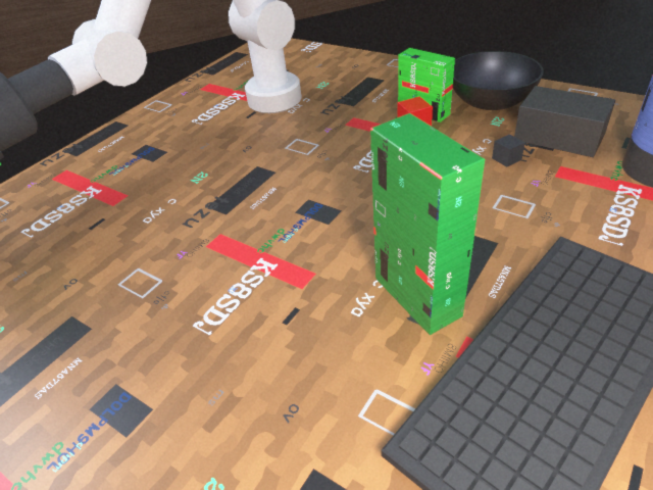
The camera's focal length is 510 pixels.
- At what distance from the camera does point (43,101) appear? (in inches)
= 24.1
- At what distance from the camera does the block at (508,150) appear? (in inches)
= 25.0
- At what distance from the camera does the box at (563,120) appear? (in inches)
= 25.2
- At what distance from the camera does the keyboard at (540,384) appear? (in inches)
= 16.0
